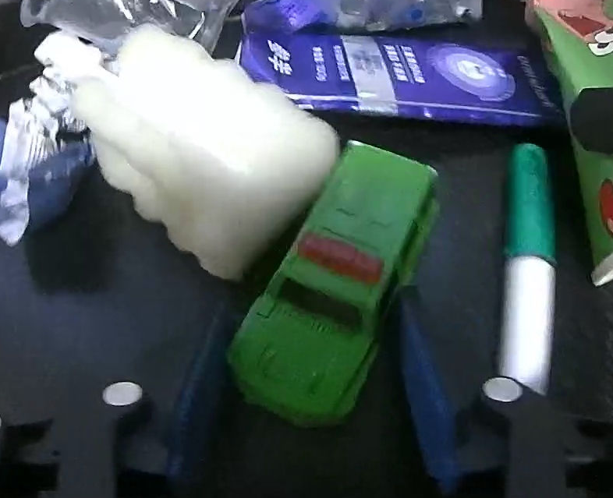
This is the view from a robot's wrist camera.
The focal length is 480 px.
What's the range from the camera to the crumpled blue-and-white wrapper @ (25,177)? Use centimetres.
12.0
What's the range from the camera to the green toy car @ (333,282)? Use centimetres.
11.2
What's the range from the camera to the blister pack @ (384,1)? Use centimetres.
17.5
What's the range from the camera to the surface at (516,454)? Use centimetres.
6.2
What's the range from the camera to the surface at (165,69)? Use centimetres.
13.5
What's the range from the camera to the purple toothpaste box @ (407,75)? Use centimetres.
15.9
